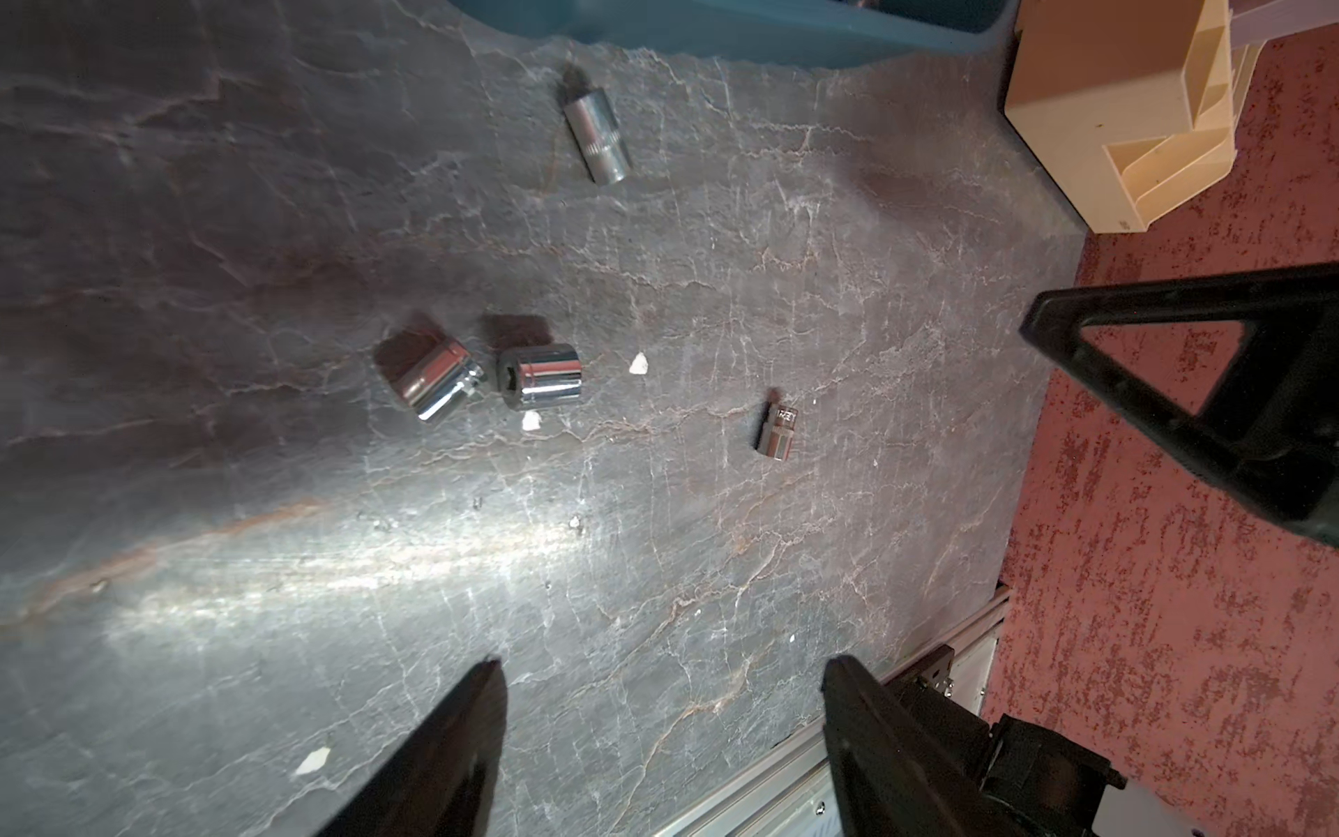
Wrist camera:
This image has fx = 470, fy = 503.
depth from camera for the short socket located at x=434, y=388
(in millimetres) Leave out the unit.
130

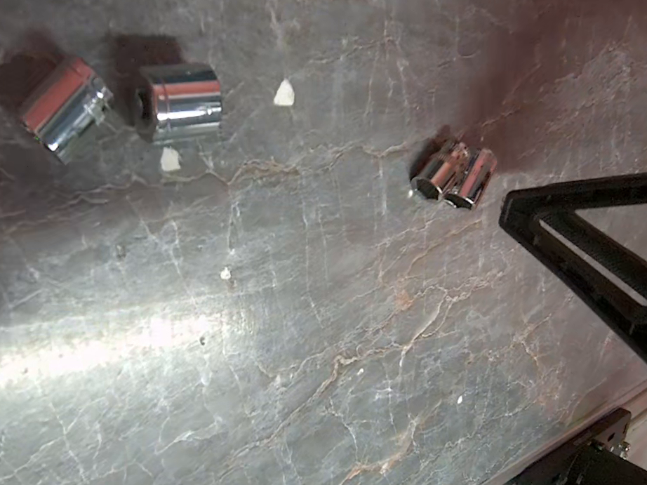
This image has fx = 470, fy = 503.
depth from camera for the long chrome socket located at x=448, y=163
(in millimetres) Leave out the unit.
210

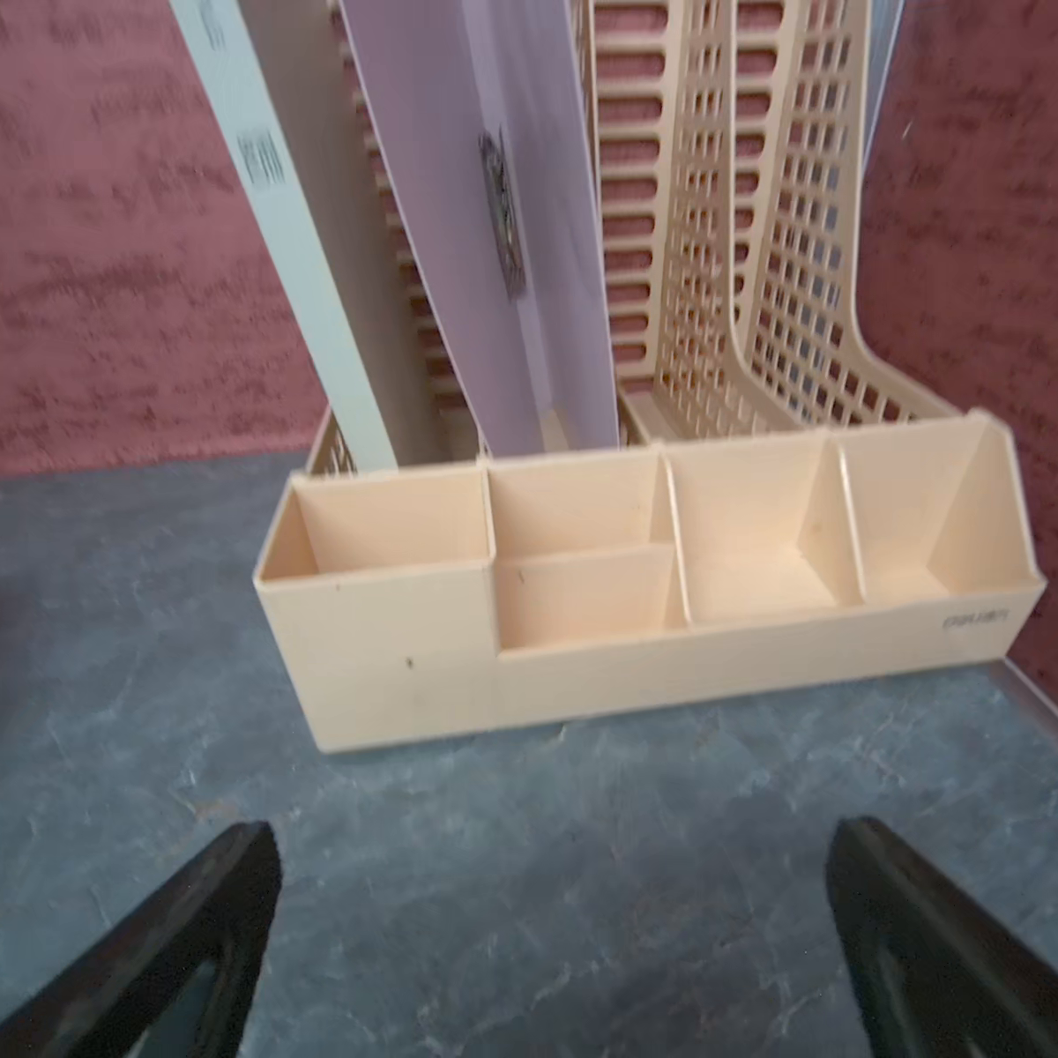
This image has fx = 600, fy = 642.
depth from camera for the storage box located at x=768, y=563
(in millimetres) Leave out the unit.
307

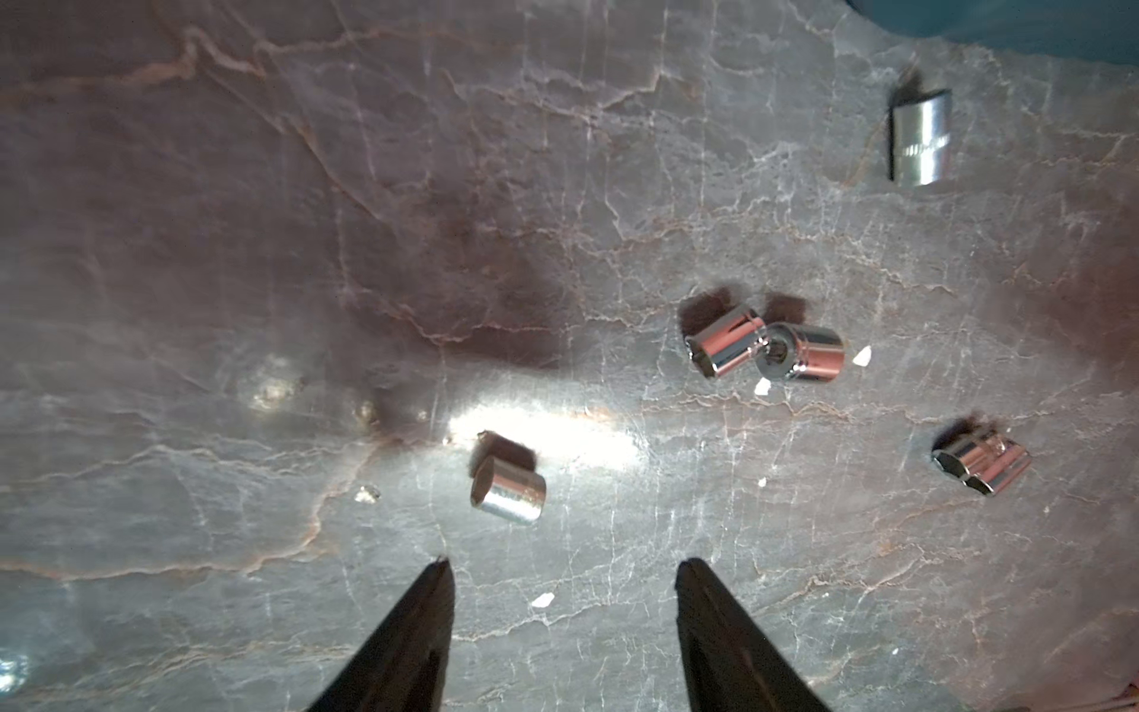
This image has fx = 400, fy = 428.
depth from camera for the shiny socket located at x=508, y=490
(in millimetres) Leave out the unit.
121

